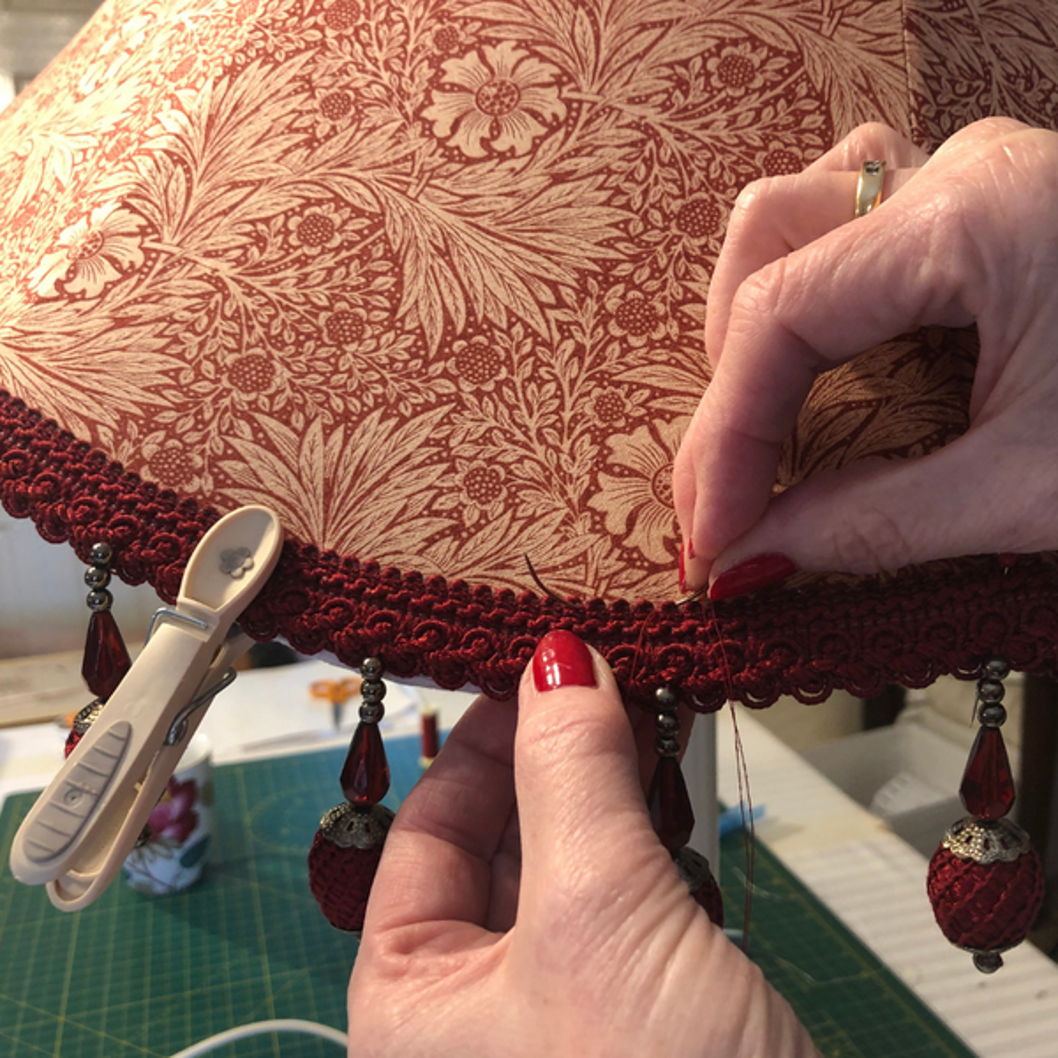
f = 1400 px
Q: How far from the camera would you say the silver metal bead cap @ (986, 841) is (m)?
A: about 0.273 metres
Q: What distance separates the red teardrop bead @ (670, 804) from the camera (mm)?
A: about 275 millimetres
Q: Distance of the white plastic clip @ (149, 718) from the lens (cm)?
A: about 26.0 centimetres
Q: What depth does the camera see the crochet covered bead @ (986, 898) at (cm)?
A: about 27.1 centimetres
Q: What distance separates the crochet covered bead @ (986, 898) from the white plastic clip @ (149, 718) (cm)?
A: about 16.4 centimetres
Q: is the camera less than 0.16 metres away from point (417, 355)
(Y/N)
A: N
